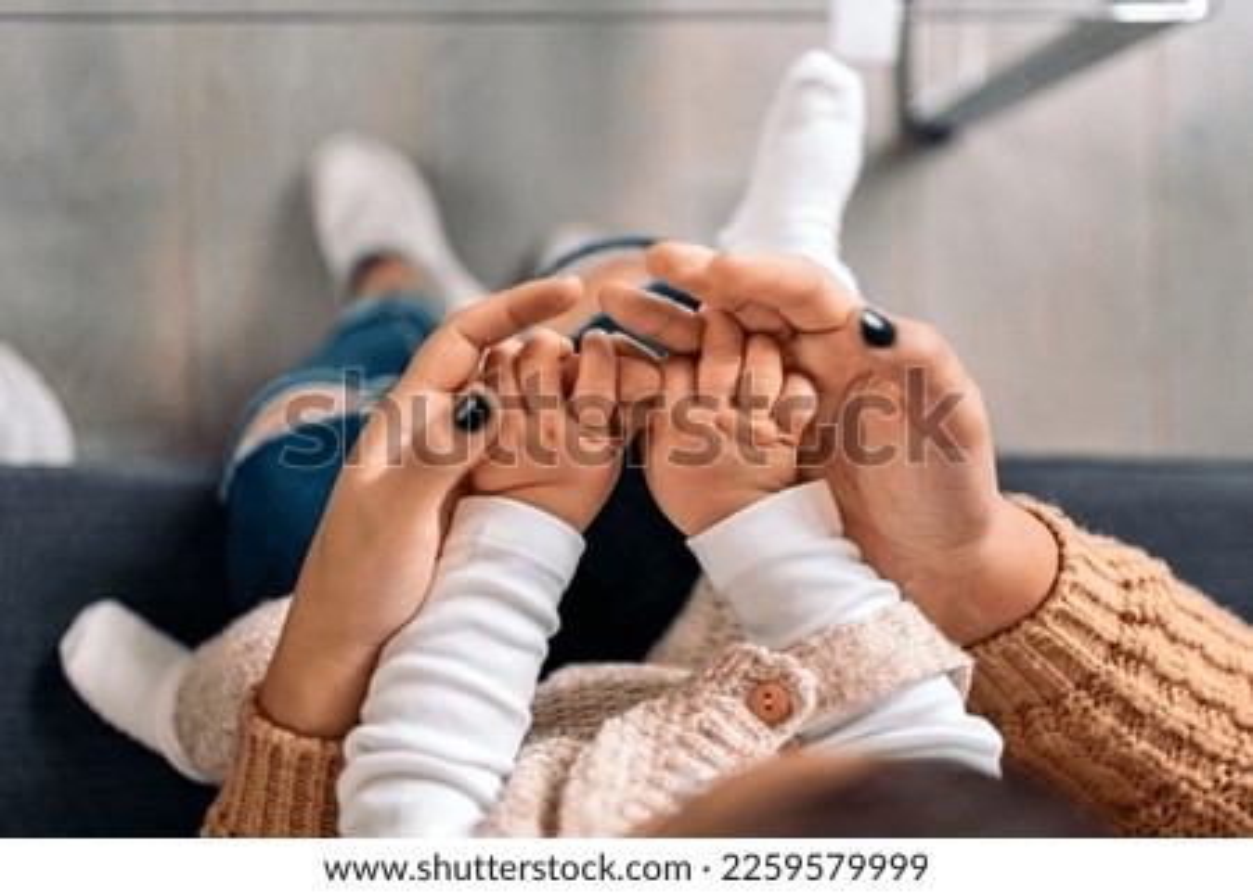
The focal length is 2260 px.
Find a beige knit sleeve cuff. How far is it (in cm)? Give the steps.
Position in the image: (1070, 616)
Opposite edges: (998, 708), (1126, 547)
Span in pixels = √((1126 - 998)² + (708 - 547)²) = 206 px
Actual span ≈ 8.1 cm
Distance from the camera = focal length · actual span / span in pixels = 2260 · 8.1 / 206 = 88.9 cm
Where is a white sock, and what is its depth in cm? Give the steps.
Position in the image: (803, 165)
Opposite edges: (781, 252), (833, 57)
Span in pixels = √((833 - 781)² + (252 - 57)²) = 202 px
Actual span ≈ 9.9 cm
Distance from the camera = focal length · actual span / span in pixels = 2260 · 9.9 / 202 = 110.8 cm
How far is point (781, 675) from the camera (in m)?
0.80
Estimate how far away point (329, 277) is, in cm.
124.9
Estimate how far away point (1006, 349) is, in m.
1.30
